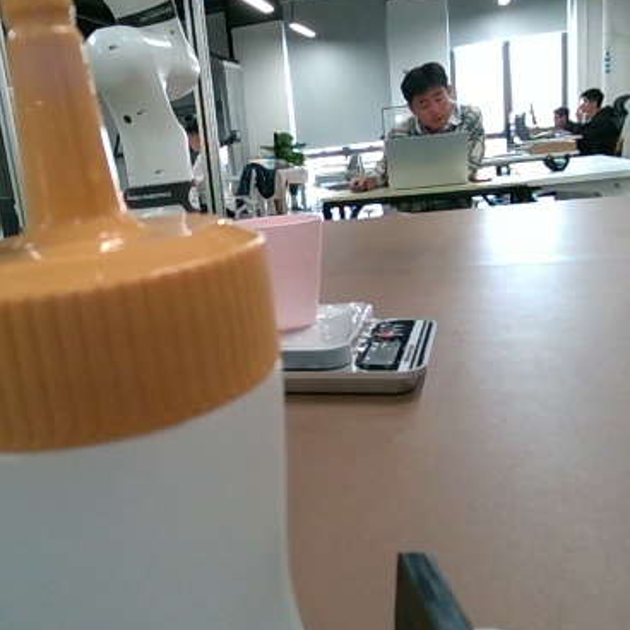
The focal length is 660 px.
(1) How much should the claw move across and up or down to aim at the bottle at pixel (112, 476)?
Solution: 0.7 cm left and 5.0 cm up
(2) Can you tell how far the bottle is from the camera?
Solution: approximately 8.2 cm
